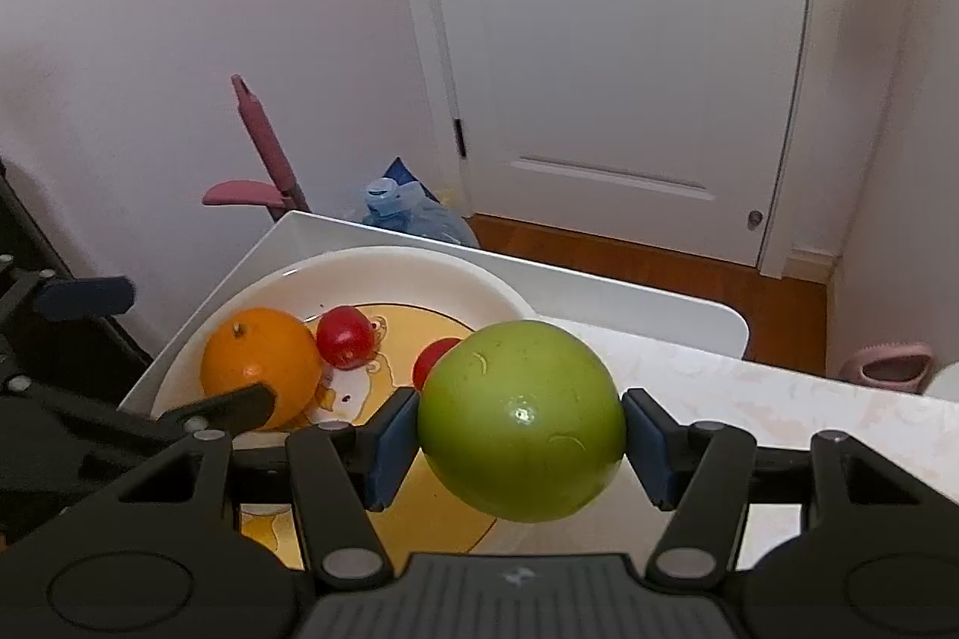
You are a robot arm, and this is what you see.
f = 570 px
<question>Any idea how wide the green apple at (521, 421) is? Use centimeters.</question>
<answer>4.7</answer>
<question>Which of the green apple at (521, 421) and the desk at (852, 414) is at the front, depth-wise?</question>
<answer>green apple</answer>
